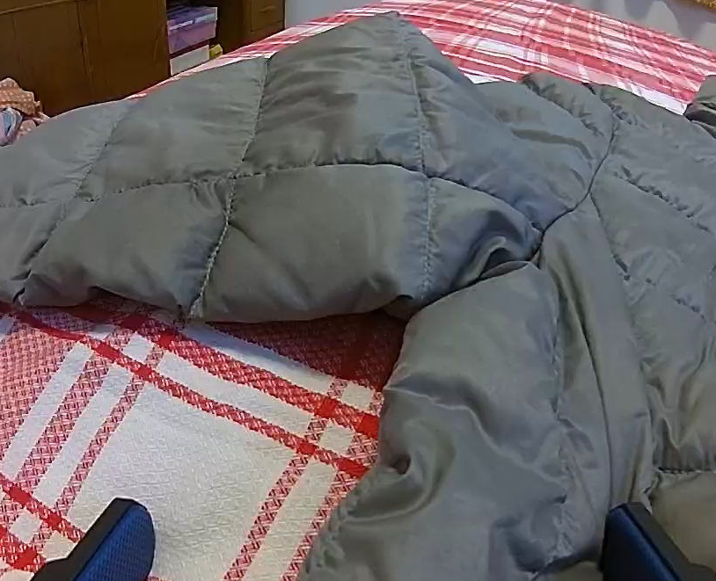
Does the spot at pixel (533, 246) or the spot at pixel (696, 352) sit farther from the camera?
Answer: the spot at pixel (533, 246)
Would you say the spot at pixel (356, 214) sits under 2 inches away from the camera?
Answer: no
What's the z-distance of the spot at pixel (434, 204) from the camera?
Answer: 5.8 inches
